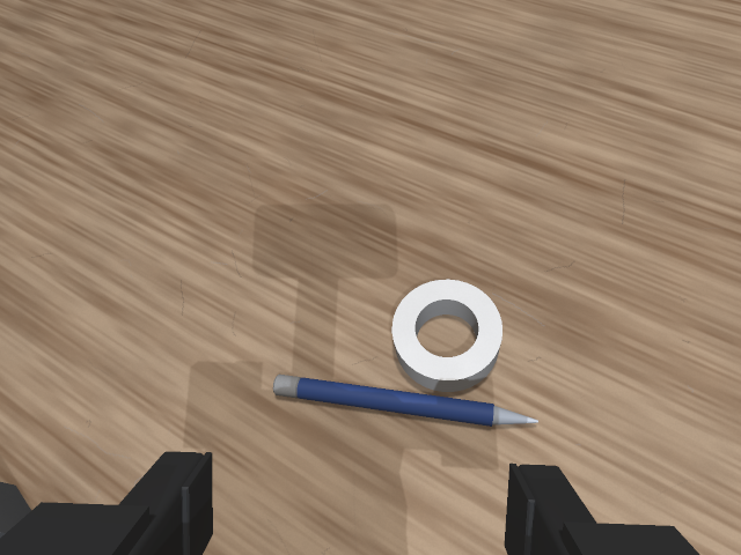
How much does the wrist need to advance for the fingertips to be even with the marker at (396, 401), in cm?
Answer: 13.2
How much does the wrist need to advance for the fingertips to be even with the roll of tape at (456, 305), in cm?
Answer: 15.6
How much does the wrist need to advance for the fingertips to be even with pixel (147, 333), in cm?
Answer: 18.0
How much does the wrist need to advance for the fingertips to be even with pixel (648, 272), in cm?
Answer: 17.1
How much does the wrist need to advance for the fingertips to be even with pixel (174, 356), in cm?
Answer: 17.0
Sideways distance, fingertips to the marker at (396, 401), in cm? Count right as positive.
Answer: 1.3
